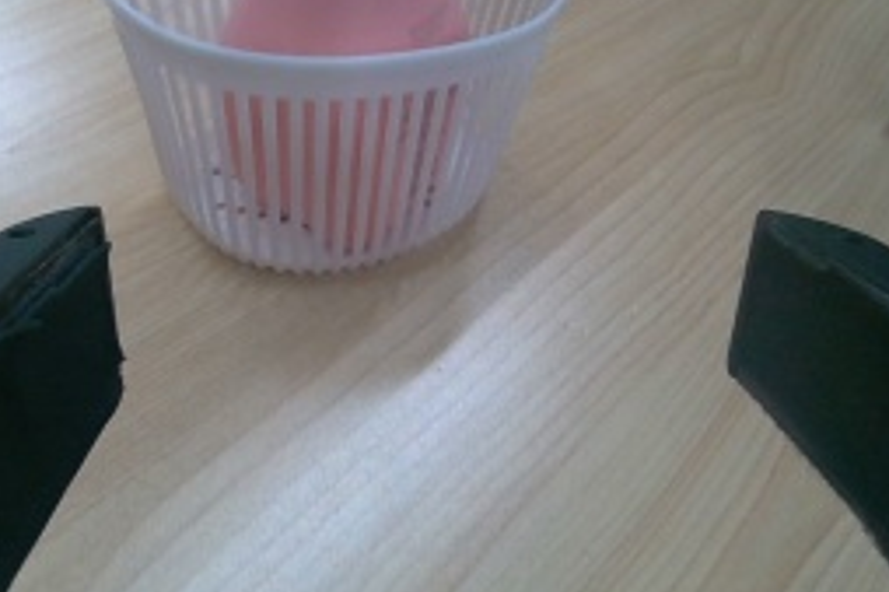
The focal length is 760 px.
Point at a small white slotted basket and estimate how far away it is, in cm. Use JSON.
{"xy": [330, 155], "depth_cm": 22.1}
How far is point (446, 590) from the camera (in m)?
0.207
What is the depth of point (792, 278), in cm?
8.9
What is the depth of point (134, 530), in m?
0.211
